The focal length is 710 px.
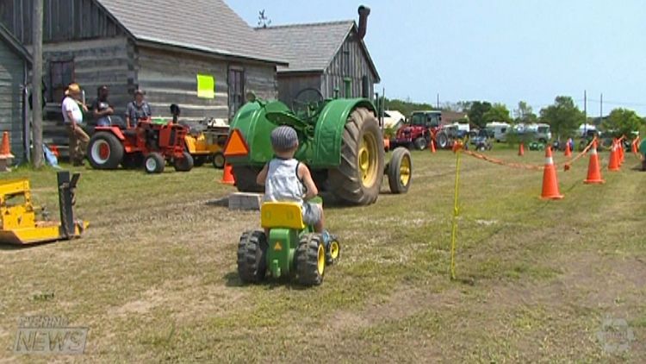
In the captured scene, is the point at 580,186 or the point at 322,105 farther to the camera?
the point at 580,186

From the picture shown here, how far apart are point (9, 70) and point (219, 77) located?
601cm

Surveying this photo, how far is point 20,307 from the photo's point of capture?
16.1 ft

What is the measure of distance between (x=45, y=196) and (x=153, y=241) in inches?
169

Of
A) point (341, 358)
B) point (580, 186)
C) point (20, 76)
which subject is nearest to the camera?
point (341, 358)

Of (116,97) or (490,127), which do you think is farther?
(490,127)

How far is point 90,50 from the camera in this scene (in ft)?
61.3

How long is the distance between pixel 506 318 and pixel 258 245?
6.27 feet

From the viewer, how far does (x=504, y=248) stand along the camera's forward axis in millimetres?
6742

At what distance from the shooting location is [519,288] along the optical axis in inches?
211

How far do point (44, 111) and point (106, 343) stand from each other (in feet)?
53.3

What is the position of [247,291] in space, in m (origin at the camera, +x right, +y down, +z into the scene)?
(-0.56, 0.82, 5.29)

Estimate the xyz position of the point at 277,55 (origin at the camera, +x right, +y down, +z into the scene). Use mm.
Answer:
(-1519, -4239, 23797)

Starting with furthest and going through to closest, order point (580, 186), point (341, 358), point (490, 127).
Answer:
point (490, 127) > point (580, 186) > point (341, 358)

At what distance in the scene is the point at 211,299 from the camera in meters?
5.12

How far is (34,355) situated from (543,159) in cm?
2471

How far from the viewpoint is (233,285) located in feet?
18.0

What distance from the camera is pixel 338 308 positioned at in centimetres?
486

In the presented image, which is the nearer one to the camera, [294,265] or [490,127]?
[294,265]

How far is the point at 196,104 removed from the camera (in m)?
20.4

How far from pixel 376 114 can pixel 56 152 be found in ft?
35.2

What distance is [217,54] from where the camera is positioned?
2033 cm

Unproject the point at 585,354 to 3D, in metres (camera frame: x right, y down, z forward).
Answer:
(1.49, 0.98, 4.01)
